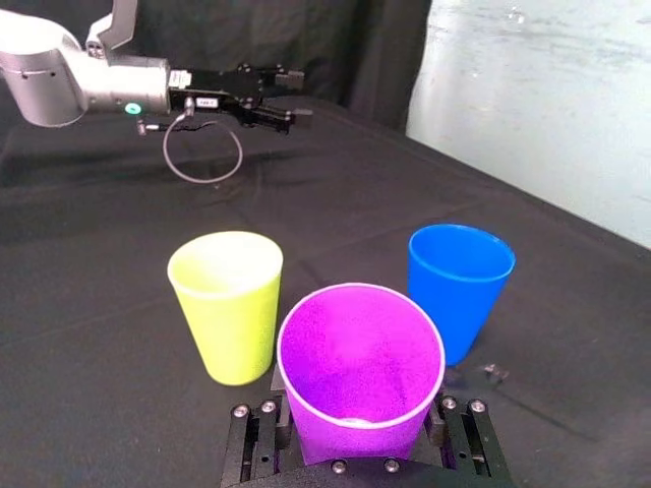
### Of the point at (x=414, y=37) and the point at (x=99, y=289), which lies nearer to the camera?
The point at (x=99, y=289), it seems.

### Guess how far the point at (x=616, y=378) is from the lens.
Close to 27.1 centimeters.

### What's the depth of the point at (x=210, y=436) in this frame?
That's 22.5 centimeters.

